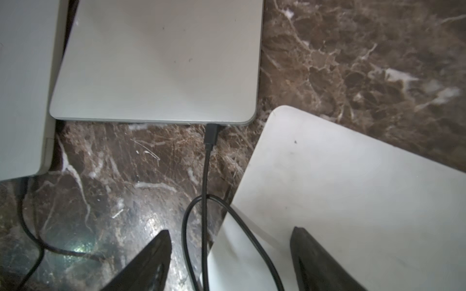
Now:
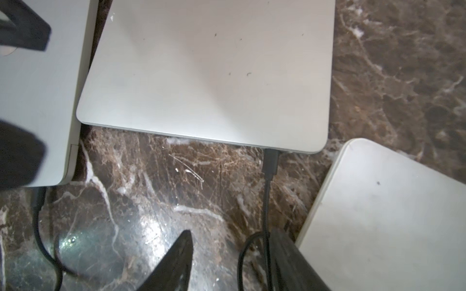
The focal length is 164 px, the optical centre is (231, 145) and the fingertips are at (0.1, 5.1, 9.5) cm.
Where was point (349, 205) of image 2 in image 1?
[271, 163]
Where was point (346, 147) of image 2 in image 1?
[271, 114]
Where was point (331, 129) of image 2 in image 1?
[265, 102]
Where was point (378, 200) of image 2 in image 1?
[295, 156]
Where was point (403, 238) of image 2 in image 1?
[314, 186]
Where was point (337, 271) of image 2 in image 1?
[261, 219]
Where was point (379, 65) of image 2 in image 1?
[306, 41]
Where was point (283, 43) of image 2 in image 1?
[219, 30]
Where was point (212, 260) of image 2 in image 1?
[167, 226]
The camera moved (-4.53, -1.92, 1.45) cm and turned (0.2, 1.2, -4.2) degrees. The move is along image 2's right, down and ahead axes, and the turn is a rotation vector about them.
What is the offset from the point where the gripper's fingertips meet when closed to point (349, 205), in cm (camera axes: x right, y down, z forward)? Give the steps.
In image 1: (271, 163)
Lens distortion: small
Corrected for the turn = (271, 163) rotated by (-0.2, -1.2, 4.2) degrees = (266, 166)
Disparity in x = 266 − 349 = -83 px
Pixels from centre = 266 − 231 = 35 px
Depth = (focal length × move right − pixels from centre × move ahead) ÷ disparity = (164 × (-4.53) − 35 × 1.45) ÷ (-83) = (-742.92 − 50.75) ÷ (-83) = -793.67 ÷ (-83) = 9.6 cm
Right of the camera ≈ 6.9 cm
Down from the camera ≈ 3.3 cm
Offset = (right, down, depth) − fingertips = (6.9, 3.3, 9.6) − (0.1, 5.1, 9.5) = (6.8, -1.8, 0.1) cm
Would closing now pinch that exact spot? no
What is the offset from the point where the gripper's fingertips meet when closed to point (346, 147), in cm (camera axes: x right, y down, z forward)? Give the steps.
In image 1: (271, 114)
Lens distortion: small
Corrected for the turn = (271, 114) rotated by (-0.2, -1.2, 4.2) degrees = (269, 118)
Disparity in x = 269 − 346 = -77 px
Pixels from centre = 269 − 231 = 38 px
Depth = (focal length × move right − pixels from centre × move ahead) ÷ disparity = (164 × (-4.53) − 38 × 1.45) ÷ (-77) = (-742.92 − 55.1) ÷ (-77) = -798.02 ÷ (-77) = 10.4 cm
Right of the camera = (x − centre x) × depth ÷ focal length = (346 − 231) × 10.4 ÷ 164 = 7.3 cm
Down from the camera = (y − centre y) × depth ÷ focal length = (147 − 145) × 10.4 ÷ 164 = 0.1 cm
Offset = (right, down, depth) − fingertips = (7.3, 0.1, 10.4) − (0.1, 5.1, 9.5) = (7.2, -5.0, 0.9) cm
Would closing now pinch that exact spot? no
